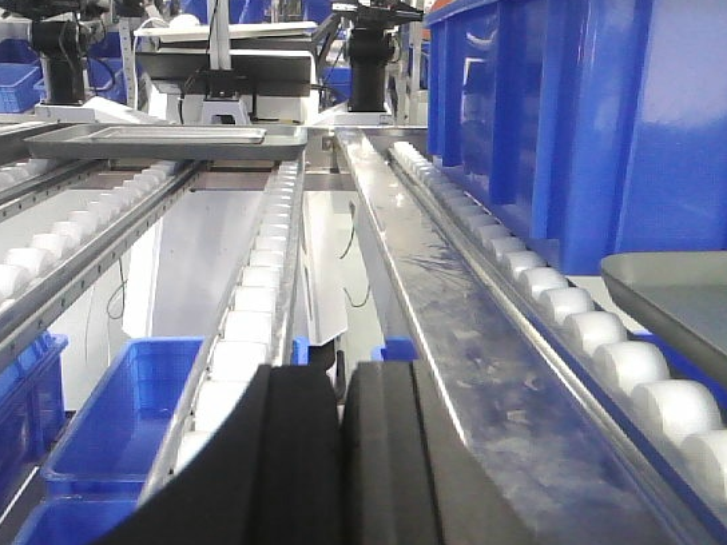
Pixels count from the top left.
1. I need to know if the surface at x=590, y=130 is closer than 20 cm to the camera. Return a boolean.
false
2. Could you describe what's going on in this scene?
The camera looks along a metal work line with rows of white rollers running away from it. Grey trays rest on the rollers, blue plastic bins sit below and to the right, and robotic-looking equipment stands at the far end. Dark gripper fingers show at the bottom of the view.
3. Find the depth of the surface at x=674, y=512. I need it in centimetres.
Looks like 22.5 cm.
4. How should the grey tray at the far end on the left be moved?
Keep it level and slide it gently.
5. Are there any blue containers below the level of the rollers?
Yes, there are blue plastic bins below the rollers.
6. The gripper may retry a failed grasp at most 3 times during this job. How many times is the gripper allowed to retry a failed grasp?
It may retry at most 3 times.
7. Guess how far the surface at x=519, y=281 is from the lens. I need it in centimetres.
The surface at x=519, y=281 sits about 40.3 cm away.
